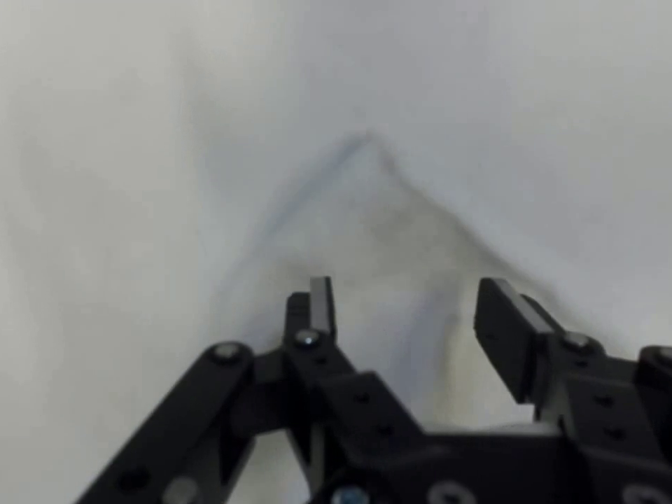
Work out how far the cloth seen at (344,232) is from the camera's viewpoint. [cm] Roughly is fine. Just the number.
20
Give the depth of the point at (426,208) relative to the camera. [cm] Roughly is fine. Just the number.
20
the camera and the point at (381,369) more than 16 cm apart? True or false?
true
